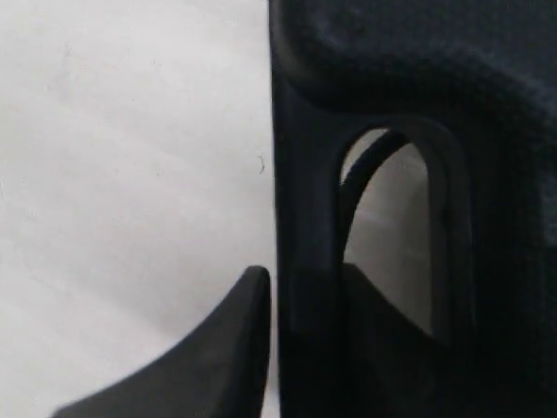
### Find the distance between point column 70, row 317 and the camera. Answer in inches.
Maybe 9.2 inches.

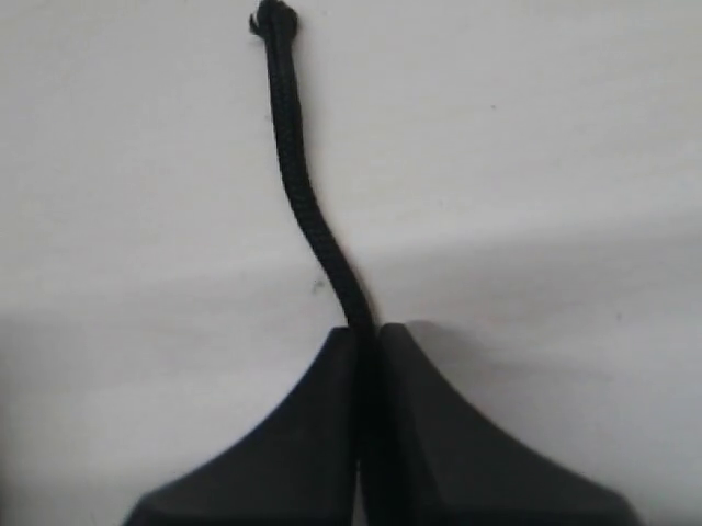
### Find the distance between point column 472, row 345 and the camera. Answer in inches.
Maybe 5.0 inches.

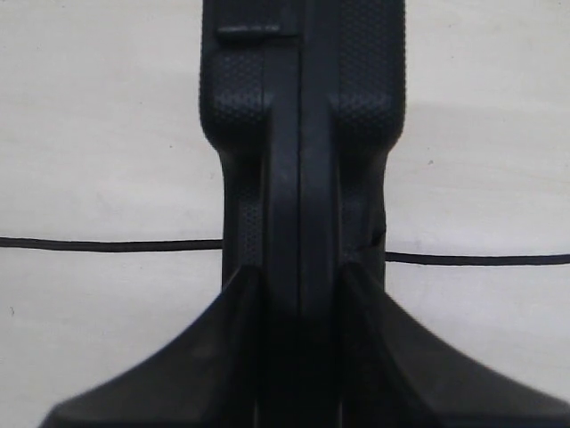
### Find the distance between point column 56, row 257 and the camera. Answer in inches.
Maybe 13.4 inches.

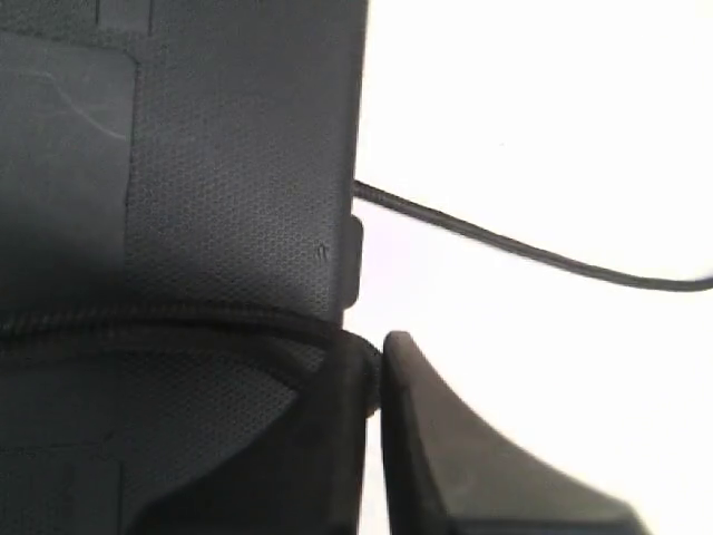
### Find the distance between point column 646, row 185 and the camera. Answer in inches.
Maybe 12.1 inches.

